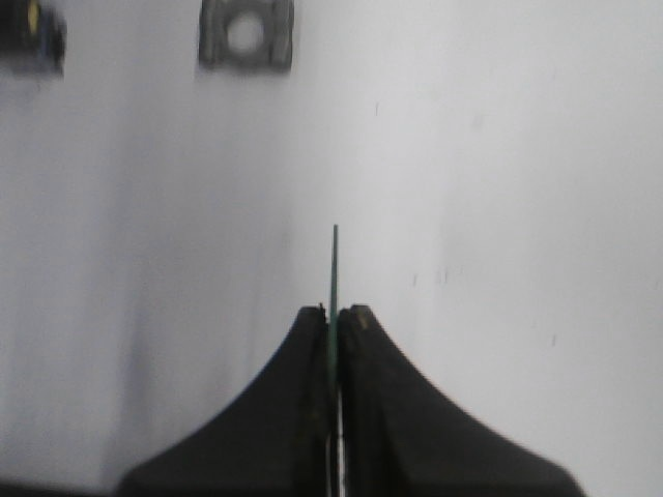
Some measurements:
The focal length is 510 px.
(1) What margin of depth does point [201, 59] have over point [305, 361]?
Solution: 20.5 cm.
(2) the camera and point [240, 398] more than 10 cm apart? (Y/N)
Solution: N.
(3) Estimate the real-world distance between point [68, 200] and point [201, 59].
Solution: 10.8 cm.
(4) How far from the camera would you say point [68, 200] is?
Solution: 28.5 cm.
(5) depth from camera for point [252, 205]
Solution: 28.1 cm.
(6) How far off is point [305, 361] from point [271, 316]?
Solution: 18.8 cm.
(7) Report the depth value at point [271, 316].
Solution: 27.1 cm.
